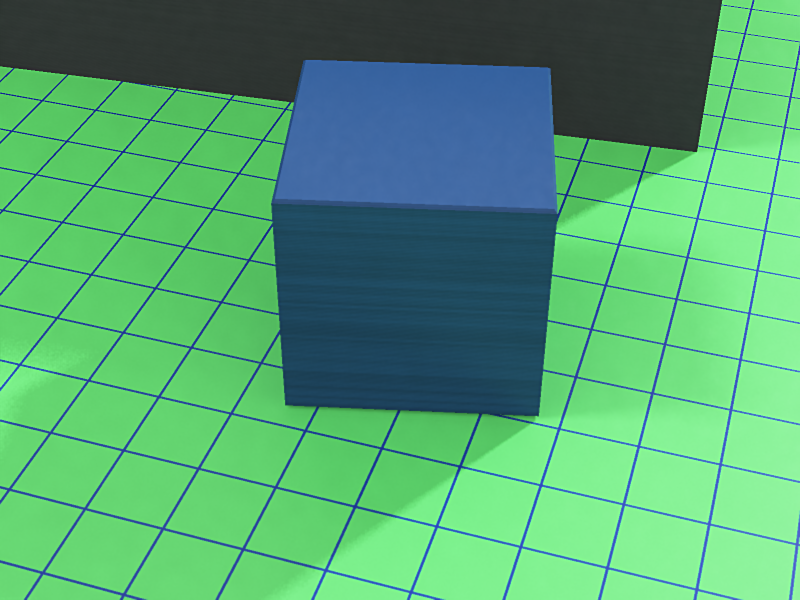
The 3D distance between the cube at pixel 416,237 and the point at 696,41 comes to 0.146m.
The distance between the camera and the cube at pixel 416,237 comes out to 0.306m.
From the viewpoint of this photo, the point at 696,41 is 0.408m away.
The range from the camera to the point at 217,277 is 0.382m.
